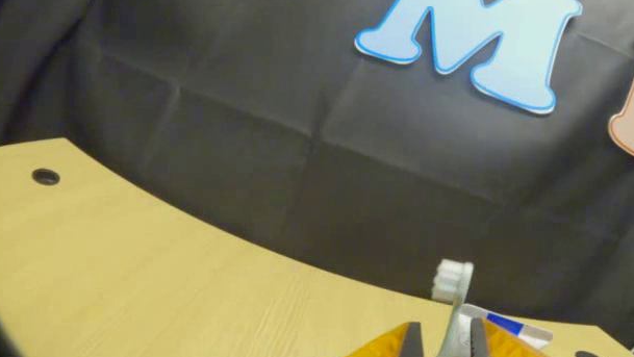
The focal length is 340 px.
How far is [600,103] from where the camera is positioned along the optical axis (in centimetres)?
53.3

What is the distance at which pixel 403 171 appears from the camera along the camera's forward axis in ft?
2.04

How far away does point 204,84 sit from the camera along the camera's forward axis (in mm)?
663

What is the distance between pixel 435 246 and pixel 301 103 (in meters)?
0.42

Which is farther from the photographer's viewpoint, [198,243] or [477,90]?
[477,90]

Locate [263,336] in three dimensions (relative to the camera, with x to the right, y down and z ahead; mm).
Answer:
(-73, 186, 323)

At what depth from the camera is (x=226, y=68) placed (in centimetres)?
65.6

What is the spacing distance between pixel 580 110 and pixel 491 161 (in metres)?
0.26

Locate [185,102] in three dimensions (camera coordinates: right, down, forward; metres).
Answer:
(-0.298, -0.173, 0.668)

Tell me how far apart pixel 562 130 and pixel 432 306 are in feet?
1.67

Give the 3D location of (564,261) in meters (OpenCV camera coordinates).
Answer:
(0.552, 0.232, 0.590)

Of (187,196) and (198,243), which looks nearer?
(198,243)

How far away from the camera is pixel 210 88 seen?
66.1 cm

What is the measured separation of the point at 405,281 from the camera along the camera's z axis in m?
0.63

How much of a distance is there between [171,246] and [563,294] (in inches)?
32.66

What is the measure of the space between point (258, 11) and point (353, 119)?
0.35 meters

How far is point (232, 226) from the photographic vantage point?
2.182 ft

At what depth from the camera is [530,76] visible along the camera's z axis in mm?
567

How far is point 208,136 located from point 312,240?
31.6cm

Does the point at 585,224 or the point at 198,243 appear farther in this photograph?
the point at 585,224

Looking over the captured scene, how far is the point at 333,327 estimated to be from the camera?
0.38 m
